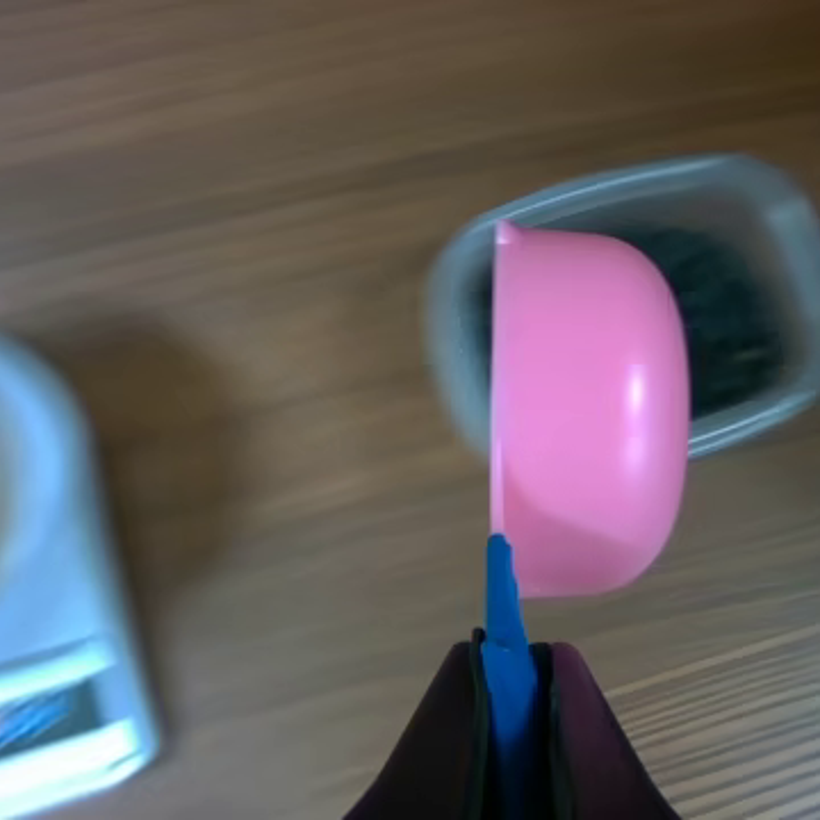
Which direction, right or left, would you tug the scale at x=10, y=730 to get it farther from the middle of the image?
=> left
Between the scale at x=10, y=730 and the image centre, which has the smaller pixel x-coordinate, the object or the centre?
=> the object
